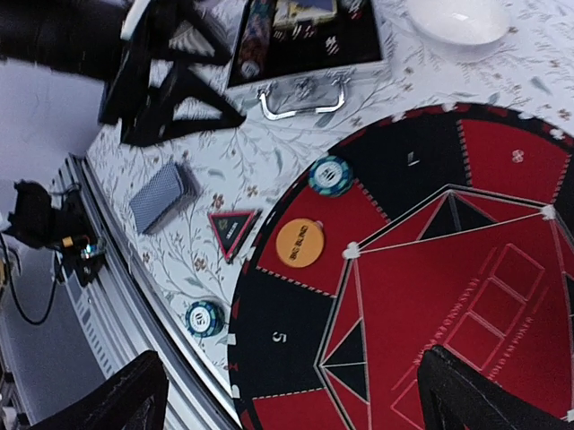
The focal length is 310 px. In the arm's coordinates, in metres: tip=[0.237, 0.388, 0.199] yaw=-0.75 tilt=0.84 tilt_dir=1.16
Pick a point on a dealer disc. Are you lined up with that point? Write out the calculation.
Dealer disc: at (332, 174)
Going straight down, the gripper lands at: (363, 333)
Offset right in the image ≈ -0.017 m
Offset up in the image ≈ 0.151 m
Image right, in the arm's axes = (cos(yaw), sin(yaw)) = (cos(-0.75), sin(-0.75)) = (0.732, -0.682)
Image up, in the arm's axes = (-sin(yaw), cos(yaw)) = (0.682, 0.732)
Move = offset right × image right + offset up × image up = -0.017 × (0.732, -0.682) + 0.151 × (0.682, 0.732) = (0.091, 0.122) m
Goal = tip + move = (0.237, 0.388) + (0.091, 0.122) = (0.328, 0.510) m
Distance to move = √(0.091² + 0.122²) = 0.152 m
Lined up (within 0.02 m)? 0.152 ≥ 0.02, so no
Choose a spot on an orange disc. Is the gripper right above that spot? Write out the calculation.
Orange disc: at (300, 242)
Going straight down, the gripper lands at: (363, 333)
Offset right in the image ≈ -0.056 m
Offset up in the image ≈ 0.090 m
Image right, in the arm's axes = (cos(yaw), sin(yaw)) = (cos(-0.75), sin(-0.75)) = (0.732, -0.682)
Image up, in the arm's axes = (-sin(yaw), cos(yaw)) = (0.682, 0.732)
Move = offset right × image right + offset up × image up = -0.056 × (0.732, -0.682) + 0.090 × (0.682, 0.732) = (0.020, 0.104) m
Goal = tip + move = (0.237, 0.388) + (0.020, 0.104) = (0.257, 0.492) m
Distance to move = √(0.020² + 0.104²) = 0.106 m
Lined up (within 0.02 m)? 0.106 ≥ 0.02, so no
